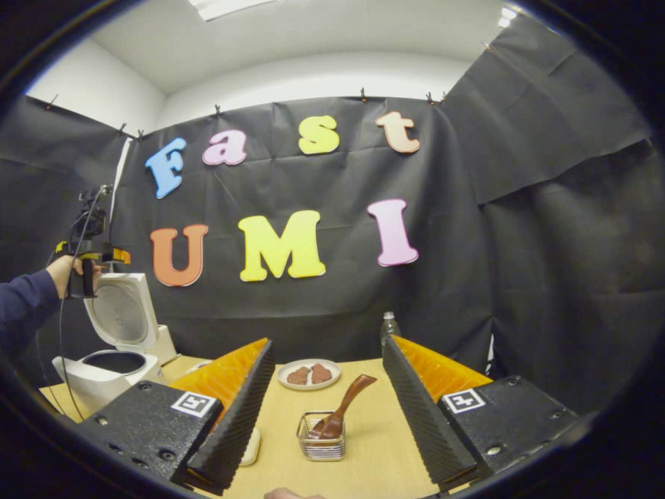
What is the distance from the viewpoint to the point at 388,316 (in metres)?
0.642

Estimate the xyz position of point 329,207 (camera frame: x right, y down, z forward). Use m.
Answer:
(-0.011, -0.196, 0.959)

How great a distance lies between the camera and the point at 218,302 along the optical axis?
2.864ft

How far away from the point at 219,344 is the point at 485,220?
1.294 metres

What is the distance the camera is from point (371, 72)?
1450 millimetres

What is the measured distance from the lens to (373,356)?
0.853 meters

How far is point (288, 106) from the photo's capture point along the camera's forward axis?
39.51 inches

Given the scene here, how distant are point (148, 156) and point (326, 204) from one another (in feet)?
3.478

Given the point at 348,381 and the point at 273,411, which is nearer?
the point at 273,411

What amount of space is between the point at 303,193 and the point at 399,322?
71.3 centimetres

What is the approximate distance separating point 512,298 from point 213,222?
130.8 centimetres

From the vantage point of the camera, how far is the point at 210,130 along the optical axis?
963 mm

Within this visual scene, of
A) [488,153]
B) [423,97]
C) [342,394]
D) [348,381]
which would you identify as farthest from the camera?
[423,97]

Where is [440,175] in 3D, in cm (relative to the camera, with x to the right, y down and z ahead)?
(49.5, -38.0, 95.4)

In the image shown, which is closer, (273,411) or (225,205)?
(273,411)

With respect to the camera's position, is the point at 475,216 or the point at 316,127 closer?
the point at 475,216

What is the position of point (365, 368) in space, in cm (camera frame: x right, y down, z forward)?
(11.0, 42.8, 66.6)

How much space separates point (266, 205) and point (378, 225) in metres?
0.469

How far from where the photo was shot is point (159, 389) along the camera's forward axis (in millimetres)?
60

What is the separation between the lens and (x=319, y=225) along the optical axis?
948mm

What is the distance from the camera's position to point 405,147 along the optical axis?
97.7 cm

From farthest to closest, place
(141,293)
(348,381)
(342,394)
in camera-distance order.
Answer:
(348,381) > (342,394) > (141,293)

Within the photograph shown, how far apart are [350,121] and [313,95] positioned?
1.056ft
